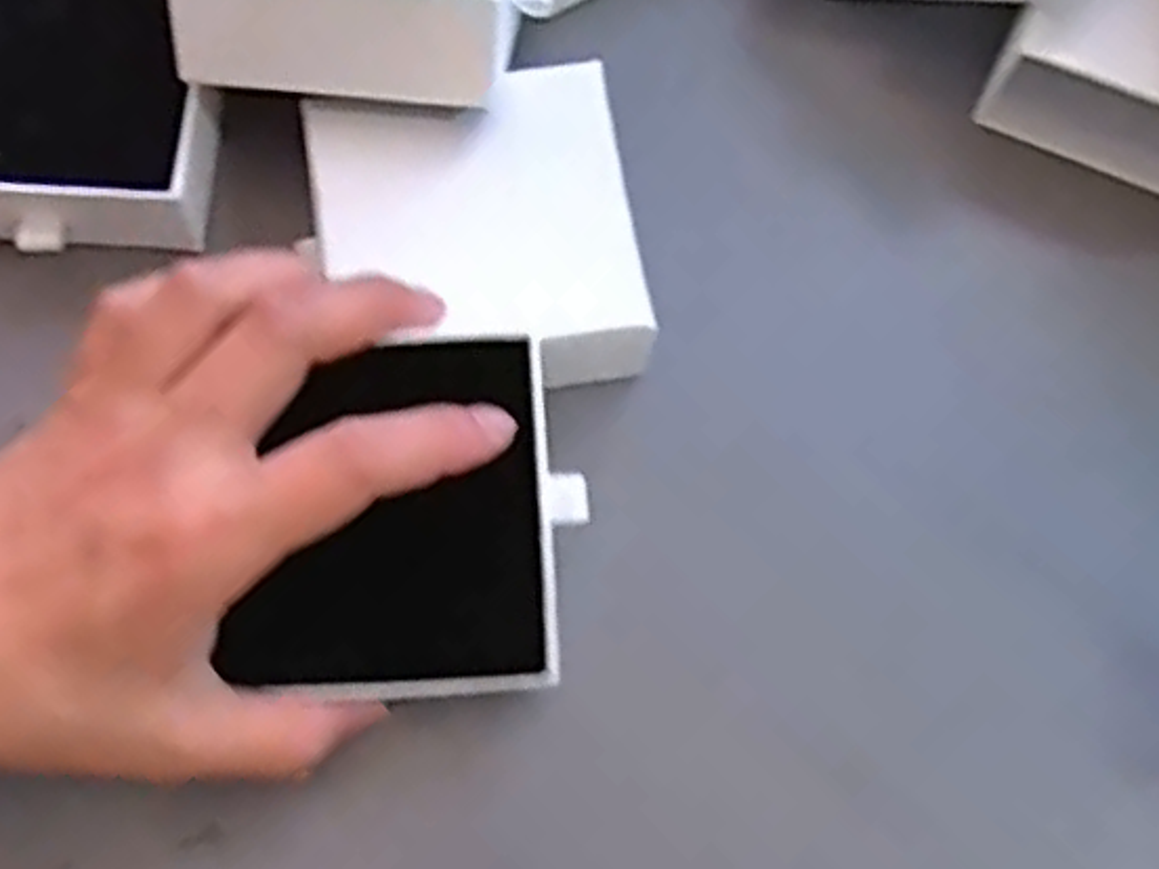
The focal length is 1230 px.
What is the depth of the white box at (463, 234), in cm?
35.2
